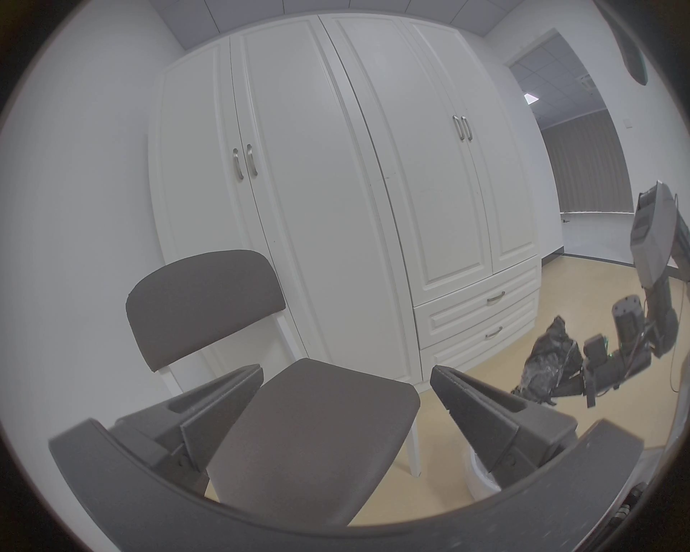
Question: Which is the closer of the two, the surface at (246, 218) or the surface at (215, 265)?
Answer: the surface at (215, 265)

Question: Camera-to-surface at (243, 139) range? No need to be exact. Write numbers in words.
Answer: forty-six centimetres

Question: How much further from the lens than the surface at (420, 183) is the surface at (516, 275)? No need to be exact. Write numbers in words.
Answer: eleven centimetres

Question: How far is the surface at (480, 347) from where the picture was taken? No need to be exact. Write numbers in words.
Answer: seventy-one centimetres

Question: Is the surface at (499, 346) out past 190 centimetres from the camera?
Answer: no

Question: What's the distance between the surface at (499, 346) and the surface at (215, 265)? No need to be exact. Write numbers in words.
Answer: one hundred twenty-two centimetres

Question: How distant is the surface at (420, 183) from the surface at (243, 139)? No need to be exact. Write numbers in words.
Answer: fifty-nine centimetres

